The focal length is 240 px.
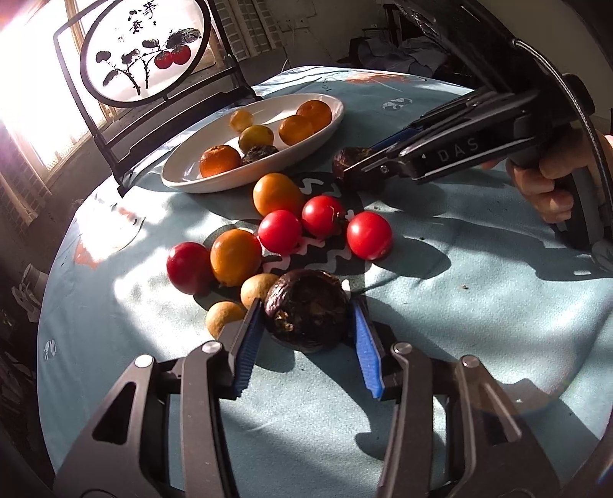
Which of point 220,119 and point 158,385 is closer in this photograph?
point 158,385

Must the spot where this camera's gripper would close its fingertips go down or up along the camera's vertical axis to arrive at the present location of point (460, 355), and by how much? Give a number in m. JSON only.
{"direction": "down", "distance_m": 0.024}

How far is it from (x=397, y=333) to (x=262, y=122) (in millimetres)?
364

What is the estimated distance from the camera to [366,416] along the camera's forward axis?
0.089 metres

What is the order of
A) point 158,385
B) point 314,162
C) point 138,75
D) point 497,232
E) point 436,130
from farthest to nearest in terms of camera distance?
point 138,75 > point 314,162 > point 497,232 > point 436,130 > point 158,385

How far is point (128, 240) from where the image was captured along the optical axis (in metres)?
0.239

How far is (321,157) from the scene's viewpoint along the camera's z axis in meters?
0.239

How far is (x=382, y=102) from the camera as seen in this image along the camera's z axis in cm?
28.8

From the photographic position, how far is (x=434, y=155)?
0.091 meters

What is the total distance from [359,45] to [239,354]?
52.12 inches

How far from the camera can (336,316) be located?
0.110 metres

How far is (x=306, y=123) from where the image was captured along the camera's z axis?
0.231 meters

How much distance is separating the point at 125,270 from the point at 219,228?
0.417 ft

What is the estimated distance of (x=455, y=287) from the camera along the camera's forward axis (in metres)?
0.119

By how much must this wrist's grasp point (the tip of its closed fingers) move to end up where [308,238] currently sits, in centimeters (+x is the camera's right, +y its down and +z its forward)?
(0.2, -3.8, 4.4)

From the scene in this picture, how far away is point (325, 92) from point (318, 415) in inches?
18.43

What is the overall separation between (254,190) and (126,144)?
1043 millimetres

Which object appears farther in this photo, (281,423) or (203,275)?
(203,275)

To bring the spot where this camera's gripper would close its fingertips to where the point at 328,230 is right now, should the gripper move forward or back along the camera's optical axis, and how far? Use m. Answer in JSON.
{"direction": "forward", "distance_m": 0.026}

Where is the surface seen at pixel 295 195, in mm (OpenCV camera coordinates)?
(-9, -36, 176)

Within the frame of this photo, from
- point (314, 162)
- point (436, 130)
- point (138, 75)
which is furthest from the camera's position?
point (138, 75)

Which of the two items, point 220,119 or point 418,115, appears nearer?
point 418,115

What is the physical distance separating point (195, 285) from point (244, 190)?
0.115 m

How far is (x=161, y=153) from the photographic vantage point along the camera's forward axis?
1.440 feet

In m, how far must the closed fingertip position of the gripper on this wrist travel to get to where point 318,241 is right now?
0.055

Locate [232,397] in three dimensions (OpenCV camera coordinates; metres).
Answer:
(-0.024, 0.051, 0.062)

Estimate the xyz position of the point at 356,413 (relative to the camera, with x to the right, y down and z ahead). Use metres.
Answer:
(0.024, 0.084, 0.092)
